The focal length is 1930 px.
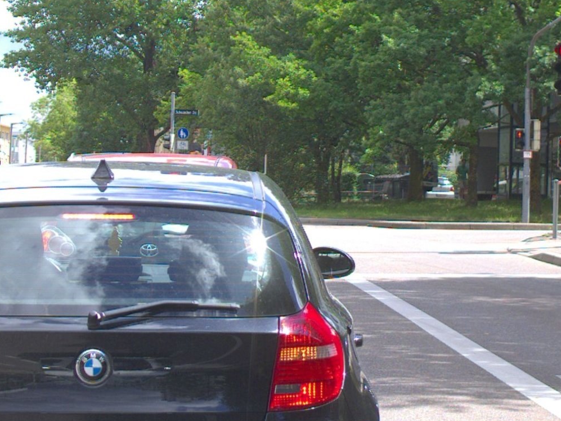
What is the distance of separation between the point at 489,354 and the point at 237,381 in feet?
30.2

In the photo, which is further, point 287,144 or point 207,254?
point 287,144

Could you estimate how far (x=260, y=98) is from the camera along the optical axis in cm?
7001

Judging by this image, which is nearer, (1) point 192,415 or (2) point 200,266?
(1) point 192,415

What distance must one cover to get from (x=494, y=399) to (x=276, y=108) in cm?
5647

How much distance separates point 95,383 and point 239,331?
1.47ft

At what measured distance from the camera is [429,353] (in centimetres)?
1458

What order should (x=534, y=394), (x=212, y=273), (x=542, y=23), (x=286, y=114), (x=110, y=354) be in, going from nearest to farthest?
(x=110, y=354)
(x=212, y=273)
(x=534, y=394)
(x=542, y=23)
(x=286, y=114)

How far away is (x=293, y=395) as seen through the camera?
549 centimetres

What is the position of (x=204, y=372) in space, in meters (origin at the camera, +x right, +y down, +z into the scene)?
(-0.21, 0.44, 5.32)

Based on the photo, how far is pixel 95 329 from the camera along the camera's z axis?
5.37 metres

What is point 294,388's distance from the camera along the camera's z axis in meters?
5.42

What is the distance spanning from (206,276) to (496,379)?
6.29 metres

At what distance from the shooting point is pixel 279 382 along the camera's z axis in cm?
540

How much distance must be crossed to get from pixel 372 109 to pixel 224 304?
6167 centimetres

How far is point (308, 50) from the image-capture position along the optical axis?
7634 cm

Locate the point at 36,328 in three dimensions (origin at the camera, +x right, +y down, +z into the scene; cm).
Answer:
(-67, 32, 532)

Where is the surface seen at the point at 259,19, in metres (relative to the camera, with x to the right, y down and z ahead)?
(-0.80, -7.24, 73.76)

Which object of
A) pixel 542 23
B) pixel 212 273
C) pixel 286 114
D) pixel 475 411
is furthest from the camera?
pixel 286 114

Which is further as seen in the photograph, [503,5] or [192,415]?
[503,5]

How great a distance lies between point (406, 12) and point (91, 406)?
2174 inches

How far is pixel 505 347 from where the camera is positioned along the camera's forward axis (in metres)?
15.1

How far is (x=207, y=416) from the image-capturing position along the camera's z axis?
536cm
